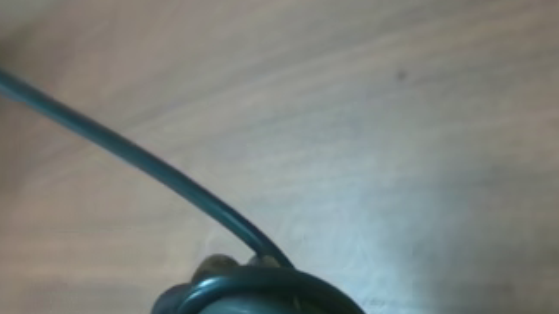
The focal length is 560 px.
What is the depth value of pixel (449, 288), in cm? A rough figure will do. 24
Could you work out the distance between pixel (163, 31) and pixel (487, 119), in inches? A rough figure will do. 15
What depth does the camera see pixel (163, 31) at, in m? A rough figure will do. 0.55
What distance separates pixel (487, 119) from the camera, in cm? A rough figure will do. 26
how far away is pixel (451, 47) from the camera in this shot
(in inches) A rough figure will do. 11
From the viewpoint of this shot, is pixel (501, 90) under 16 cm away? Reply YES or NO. NO
